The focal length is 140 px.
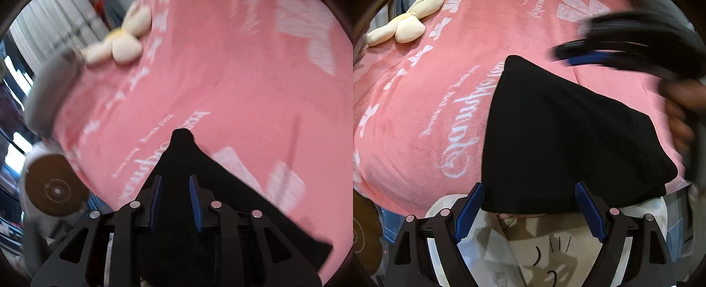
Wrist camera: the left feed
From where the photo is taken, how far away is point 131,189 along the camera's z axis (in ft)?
0.791

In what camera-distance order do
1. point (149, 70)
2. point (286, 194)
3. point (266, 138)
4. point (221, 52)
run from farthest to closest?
1. point (149, 70)
2. point (221, 52)
3. point (266, 138)
4. point (286, 194)

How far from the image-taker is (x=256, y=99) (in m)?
0.252

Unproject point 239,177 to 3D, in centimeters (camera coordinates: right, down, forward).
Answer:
(9.4, 4.8, 17.5)

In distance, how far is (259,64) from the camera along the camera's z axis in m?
0.245

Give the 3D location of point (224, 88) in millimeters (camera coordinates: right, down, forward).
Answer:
(120, -133, 293)

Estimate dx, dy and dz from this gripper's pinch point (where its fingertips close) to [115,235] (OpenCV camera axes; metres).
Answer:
(-0.030, 0.009, -0.078)

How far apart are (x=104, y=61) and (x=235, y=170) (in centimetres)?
68.3

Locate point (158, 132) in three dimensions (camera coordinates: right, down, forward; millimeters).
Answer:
(-32, -22, 286)

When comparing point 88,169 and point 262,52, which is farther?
point 88,169

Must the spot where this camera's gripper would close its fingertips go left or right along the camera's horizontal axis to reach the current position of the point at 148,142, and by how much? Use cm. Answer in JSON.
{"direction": "left", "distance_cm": 5.5}

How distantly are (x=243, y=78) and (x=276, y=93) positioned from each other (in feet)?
0.285

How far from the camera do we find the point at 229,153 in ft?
0.653

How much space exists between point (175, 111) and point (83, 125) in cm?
42.1

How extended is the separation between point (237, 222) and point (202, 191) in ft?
0.126

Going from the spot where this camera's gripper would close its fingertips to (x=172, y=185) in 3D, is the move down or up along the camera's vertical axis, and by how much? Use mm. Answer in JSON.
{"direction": "down", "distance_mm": 25}

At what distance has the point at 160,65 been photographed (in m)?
0.426

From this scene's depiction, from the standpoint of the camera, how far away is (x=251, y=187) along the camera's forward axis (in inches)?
6.39

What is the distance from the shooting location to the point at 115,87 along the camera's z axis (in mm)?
531

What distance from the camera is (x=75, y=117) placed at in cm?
46.7

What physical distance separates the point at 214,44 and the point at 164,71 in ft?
0.618

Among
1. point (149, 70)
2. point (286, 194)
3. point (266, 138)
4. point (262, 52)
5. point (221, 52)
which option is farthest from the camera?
point (149, 70)

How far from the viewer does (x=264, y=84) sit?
0.809 ft

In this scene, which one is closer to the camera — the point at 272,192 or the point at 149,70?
the point at 272,192

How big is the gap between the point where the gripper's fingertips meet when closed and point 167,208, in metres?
0.073

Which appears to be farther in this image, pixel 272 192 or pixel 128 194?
pixel 128 194

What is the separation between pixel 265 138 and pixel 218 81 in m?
0.186
